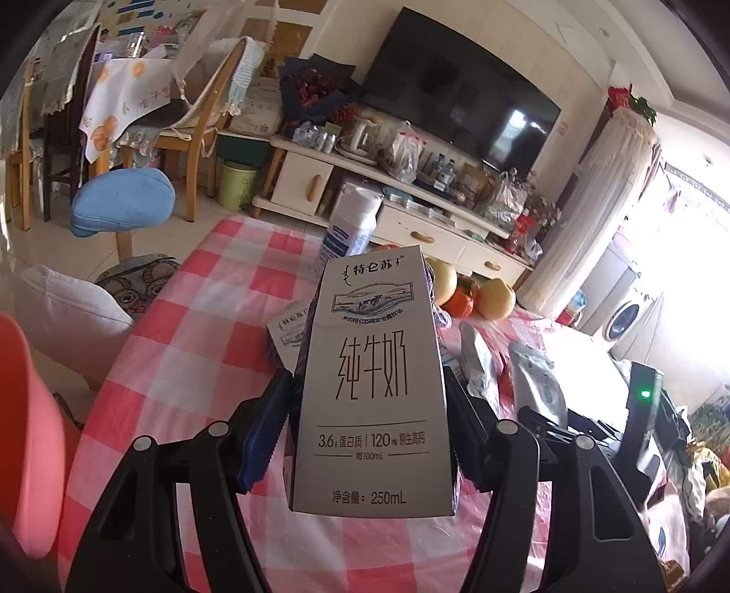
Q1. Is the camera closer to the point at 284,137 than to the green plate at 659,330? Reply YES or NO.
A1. not in the image

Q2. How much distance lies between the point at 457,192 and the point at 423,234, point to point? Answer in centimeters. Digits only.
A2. 36

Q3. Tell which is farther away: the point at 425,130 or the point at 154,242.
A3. point at 425,130

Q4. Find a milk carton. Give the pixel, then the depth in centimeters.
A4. 372,388, 10 centimetres

